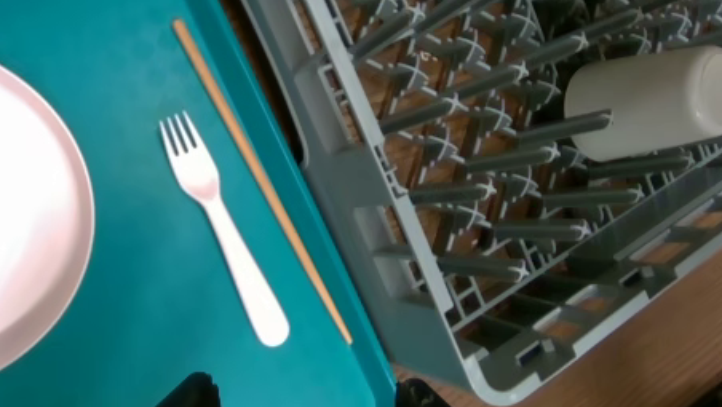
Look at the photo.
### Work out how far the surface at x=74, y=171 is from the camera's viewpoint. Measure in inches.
Somewhere near 11.0 in.

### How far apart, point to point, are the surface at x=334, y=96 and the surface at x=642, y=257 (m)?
Close to 0.247 m.

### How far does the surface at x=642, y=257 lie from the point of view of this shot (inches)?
14.9 in or so.

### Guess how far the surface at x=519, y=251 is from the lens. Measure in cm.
I'd estimate 40.7 cm.

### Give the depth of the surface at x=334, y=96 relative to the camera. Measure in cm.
Estimated at 29.3 cm.

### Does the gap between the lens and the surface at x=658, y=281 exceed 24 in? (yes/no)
No.

